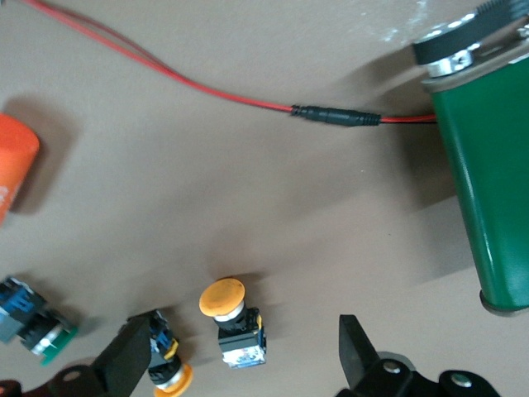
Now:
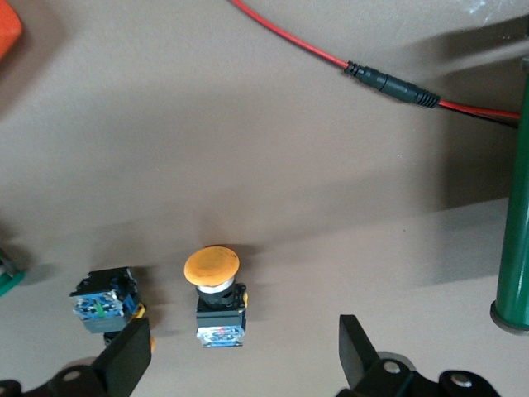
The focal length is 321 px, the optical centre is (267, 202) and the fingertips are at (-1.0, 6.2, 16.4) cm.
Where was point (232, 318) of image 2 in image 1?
[249, 340]
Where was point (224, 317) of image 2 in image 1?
[241, 340]
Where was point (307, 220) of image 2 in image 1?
[298, 242]
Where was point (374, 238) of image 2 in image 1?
[364, 246]
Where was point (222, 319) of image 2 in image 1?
[240, 342]
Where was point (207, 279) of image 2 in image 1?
[217, 309]
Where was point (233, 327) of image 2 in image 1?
[253, 347]
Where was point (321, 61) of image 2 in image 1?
[270, 111]
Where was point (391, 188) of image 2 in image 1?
[365, 200]
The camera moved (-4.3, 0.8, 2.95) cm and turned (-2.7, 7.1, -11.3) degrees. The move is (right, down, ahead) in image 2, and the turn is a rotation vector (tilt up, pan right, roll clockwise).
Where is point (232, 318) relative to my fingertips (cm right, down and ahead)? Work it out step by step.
Match in image 1: (249, 340)
Lens distortion: small
Without the rotation = (249, 340) rotated by (2.7, -7.1, 11.3) degrees = (184, 315)
Parallax in x = 184 - 232 = -48 px
Pixels from centre = 184 - 267 = -83 px
Depth = (focal length * move right - pixels from centre * move ahead) / parallax = (321 * (-4.3) - (-83) * 2.95) / (-48) = (-1380.3 - (-244.85)) / (-48) = -1135.45 / (-48) = 23.7 cm
Right of the camera = (x - centre x) * depth / focal length = (232 - 267) * 23.7 / 321 = -2.6 cm
Down from the camera = (y - centre y) * depth / focal length = (318 - 202) * 23.7 / 321 = 8.6 cm
Offset = (right, down, depth) - fingertips = (-2.6, 8.6, 23.7) - (-1.0, 6.2, 16.4) = (-1.6, 2.4, 7.3) cm
Between the fingers? no
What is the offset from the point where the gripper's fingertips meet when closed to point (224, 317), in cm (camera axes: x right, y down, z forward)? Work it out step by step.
Match in image 1: (241, 340)
Lens distortion: small
Without the rotation = (241, 340) rotated by (2.7, -7.1, 11.3) degrees = (176, 314)
Parallax in x = 176 - 224 = -48 px
Pixels from centre = 176 - 267 = -91 px
Depth = (focal length * move right - pixels from centre * move ahead) / parallax = (321 * (-4.3) - (-91) * 2.95) / (-48) = (-1380.3 - (-268.45)) / (-48) = -1111.85 / (-48) = 23.2 cm
Right of the camera = (x - centre x) * depth / focal length = (224 - 267) * 23.2 / 321 = -3.1 cm
Down from the camera = (y - centre y) * depth / focal length = (317 - 202) * 23.2 / 321 = 8.3 cm
Offset = (right, down, depth) - fingertips = (-3.1, 8.3, 23.2) - (-1.0, 6.2, 16.4) = (-2.1, 2.1, 6.8) cm
Between the fingers? no
